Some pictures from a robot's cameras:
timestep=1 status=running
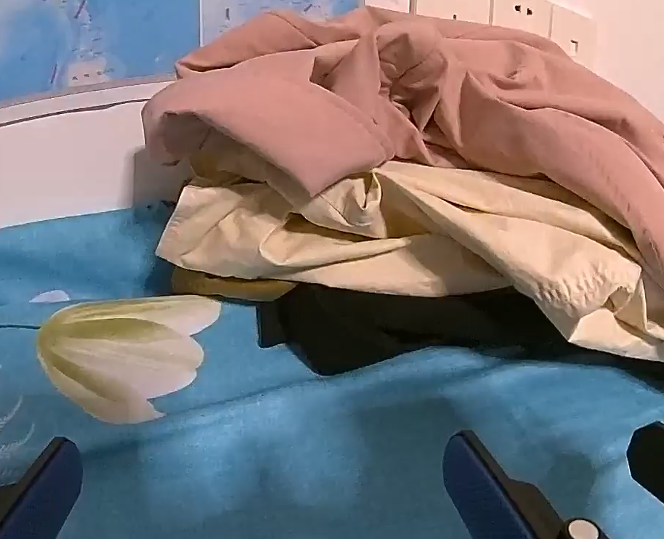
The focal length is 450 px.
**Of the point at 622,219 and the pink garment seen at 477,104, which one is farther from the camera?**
The pink garment seen at 477,104 is more distant.

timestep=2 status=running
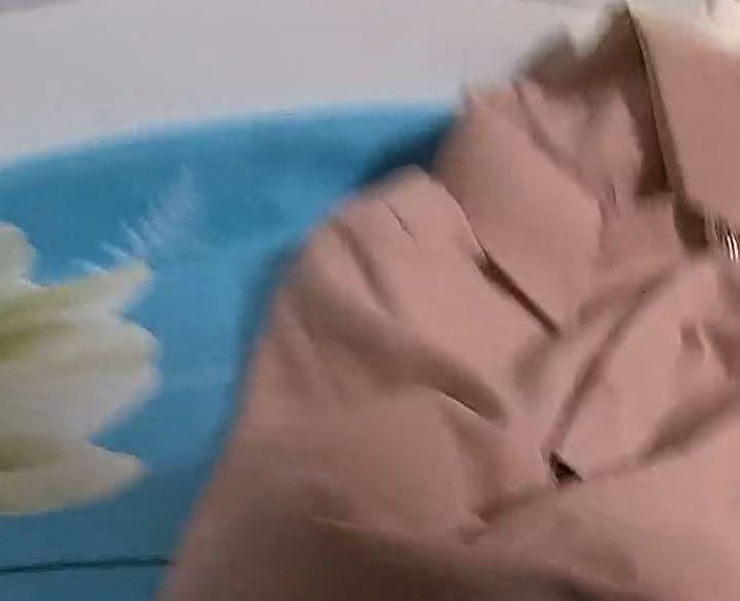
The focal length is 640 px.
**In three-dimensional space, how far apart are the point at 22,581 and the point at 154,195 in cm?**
About 24.9 cm.

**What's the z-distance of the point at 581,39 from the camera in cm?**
I'd estimate 43.6 cm.

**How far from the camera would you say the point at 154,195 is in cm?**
About 36.3 cm from the camera.

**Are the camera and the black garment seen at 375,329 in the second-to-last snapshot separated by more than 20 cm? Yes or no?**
Yes.

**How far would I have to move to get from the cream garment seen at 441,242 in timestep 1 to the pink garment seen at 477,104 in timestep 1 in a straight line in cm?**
Around 9.7 cm, point to point.

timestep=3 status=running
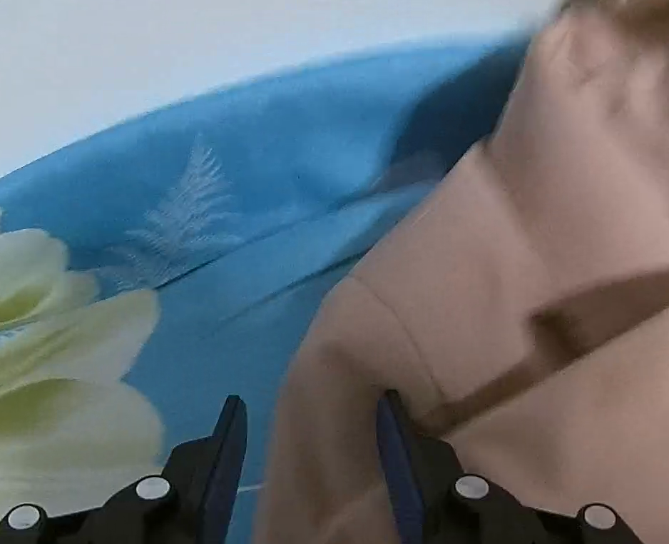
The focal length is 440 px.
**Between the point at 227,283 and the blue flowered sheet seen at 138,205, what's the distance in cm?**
Just about 8.2 cm.

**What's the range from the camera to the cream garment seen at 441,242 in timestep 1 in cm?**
Estimated at 26.3 cm.

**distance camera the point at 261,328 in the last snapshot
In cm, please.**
17.7 cm.

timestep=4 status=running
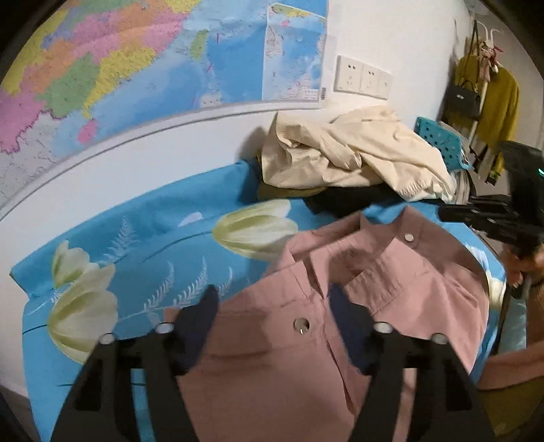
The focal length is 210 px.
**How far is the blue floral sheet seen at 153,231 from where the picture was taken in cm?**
Somewhere near 31.8 cm.

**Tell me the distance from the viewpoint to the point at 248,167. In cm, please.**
It's 36.4 cm away.

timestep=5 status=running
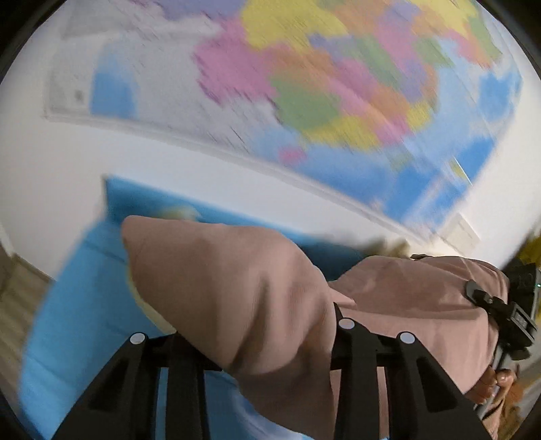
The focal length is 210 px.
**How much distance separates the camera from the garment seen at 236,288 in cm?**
Its depth is about 6.6 cm.

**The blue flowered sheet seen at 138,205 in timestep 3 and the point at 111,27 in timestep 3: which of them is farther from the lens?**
I'd go with the blue flowered sheet seen at 138,205 in timestep 3.

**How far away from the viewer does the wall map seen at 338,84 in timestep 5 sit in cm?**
That's 22.6 cm.

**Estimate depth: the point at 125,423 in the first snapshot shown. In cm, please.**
That's 23.2 cm.

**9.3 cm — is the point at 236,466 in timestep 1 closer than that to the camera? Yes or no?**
No.

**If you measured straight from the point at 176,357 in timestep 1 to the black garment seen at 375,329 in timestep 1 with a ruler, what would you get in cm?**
Looks like 13.3 cm.

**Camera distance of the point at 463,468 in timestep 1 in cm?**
Its depth is about 9.9 cm.

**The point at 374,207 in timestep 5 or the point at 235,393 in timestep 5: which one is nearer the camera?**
The point at 235,393 in timestep 5, it seems.

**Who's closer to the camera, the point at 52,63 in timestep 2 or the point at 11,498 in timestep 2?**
The point at 11,498 in timestep 2 sits closer.

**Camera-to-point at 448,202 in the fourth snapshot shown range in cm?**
Approximately 37.7 cm.

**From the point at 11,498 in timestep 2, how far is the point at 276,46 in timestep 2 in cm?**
I'd say 28.8 cm.

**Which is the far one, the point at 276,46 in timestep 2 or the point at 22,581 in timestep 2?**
It would be the point at 276,46 in timestep 2.

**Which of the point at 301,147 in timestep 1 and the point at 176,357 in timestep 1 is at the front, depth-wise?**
The point at 301,147 in timestep 1, I think.

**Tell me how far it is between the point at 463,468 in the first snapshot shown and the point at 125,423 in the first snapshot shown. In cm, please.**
I'd say 20.8 cm.

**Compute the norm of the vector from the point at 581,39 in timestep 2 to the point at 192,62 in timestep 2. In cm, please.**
roughly 27.8 cm

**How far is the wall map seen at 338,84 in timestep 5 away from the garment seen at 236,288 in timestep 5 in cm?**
Estimated: 29.3 cm.

